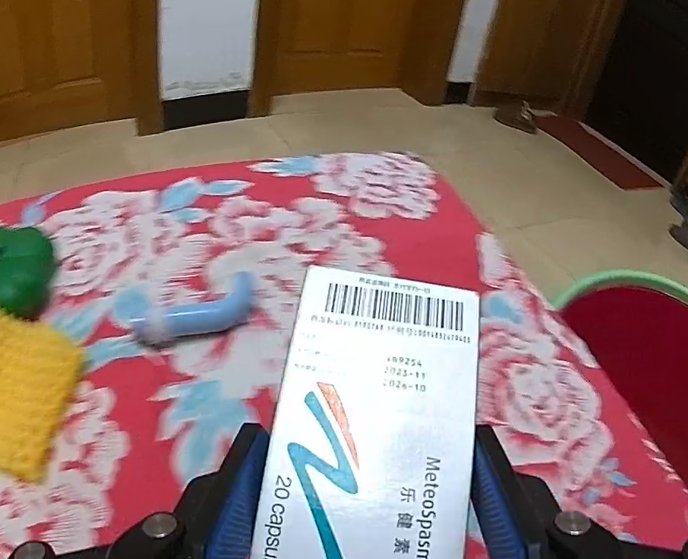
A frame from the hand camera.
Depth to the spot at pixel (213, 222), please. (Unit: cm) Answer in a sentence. The picture puts the spot at pixel (213, 222) at a depth of 32.1 cm.
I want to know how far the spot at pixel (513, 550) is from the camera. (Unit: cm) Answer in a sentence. The spot at pixel (513, 550) has a depth from the camera of 6.9 cm.
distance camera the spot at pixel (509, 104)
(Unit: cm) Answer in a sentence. The spot at pixel (509, 104) sits 226.2 cm from the camera.
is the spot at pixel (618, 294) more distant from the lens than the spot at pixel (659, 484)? yep
